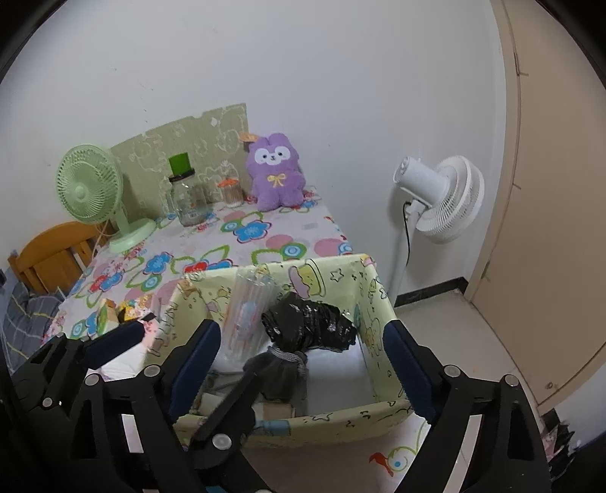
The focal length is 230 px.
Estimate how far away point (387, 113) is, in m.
0.58
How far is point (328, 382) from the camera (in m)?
0.21
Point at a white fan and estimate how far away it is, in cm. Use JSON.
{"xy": [449, 192], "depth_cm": 53.2}
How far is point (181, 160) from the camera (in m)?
0.47
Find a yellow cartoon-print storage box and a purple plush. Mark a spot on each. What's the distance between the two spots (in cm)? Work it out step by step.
Yellow cartoon-print storage box: pixel (345, 281), depth ≈ 23.3 cm
Purple plush: pixel (272, 163), depth ≈ 53.1 cm
Difference in the image plane ≈ 28.0 cm
Depth difference = 53.1 - 23.3 = 29.8 cm
Total distance = sqrt(difference in the image plane^2 + depth difference^2) = sqrt(28.0^2 + 29.8^2) = 40.9 cm
